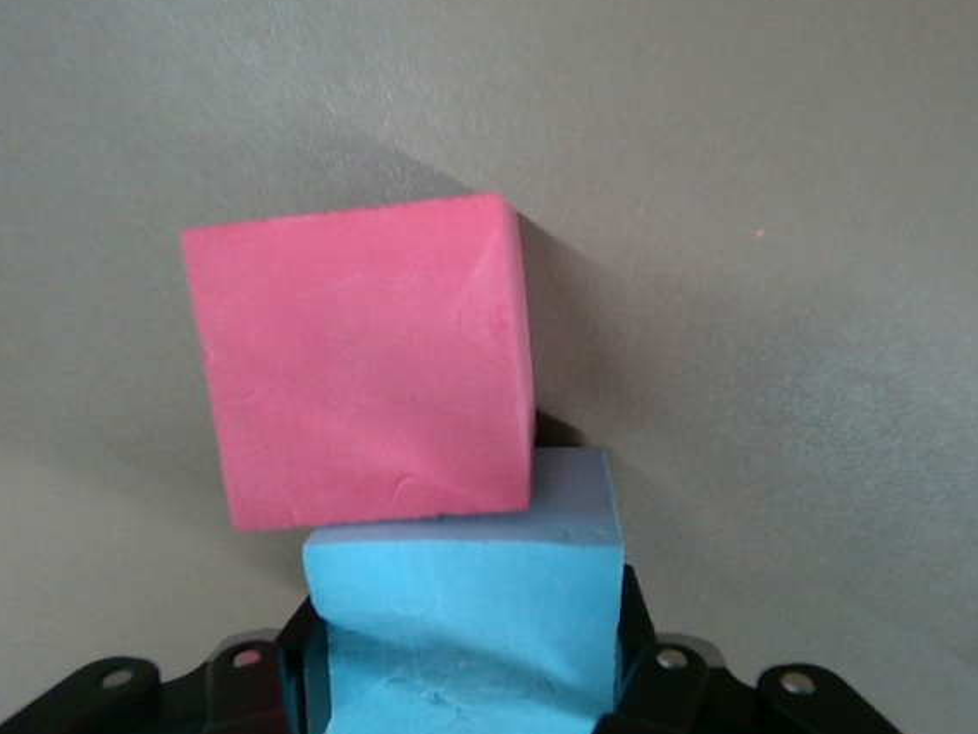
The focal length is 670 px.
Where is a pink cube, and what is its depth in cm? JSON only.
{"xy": [365, 333], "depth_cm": 12.2}
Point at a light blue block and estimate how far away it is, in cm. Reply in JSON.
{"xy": [472, 634], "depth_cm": 12.8}
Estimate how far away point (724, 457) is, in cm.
18.6
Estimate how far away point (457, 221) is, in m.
0.118
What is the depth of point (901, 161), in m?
0.170
